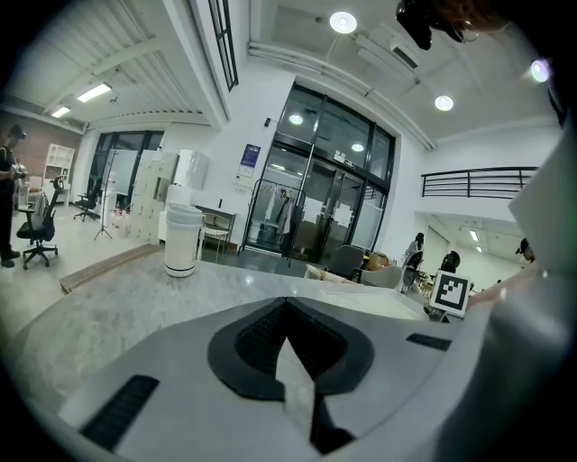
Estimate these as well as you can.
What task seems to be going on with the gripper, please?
Unclear; perhaps tabletop handling

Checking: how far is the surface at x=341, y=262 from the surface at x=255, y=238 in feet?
I get 6 feet.

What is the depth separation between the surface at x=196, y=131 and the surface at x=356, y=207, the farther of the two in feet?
About 4 feet.

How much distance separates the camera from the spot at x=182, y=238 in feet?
The spot at x=182, y=238 sits about 1 foot away.

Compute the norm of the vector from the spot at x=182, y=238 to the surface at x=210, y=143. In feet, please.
That's roughly 10 feet.

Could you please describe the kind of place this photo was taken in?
It is a bright, high-ceilinged indoor space with white walls, like an office or workshop.

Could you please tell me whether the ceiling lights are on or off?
The ceiling lights are switched on.

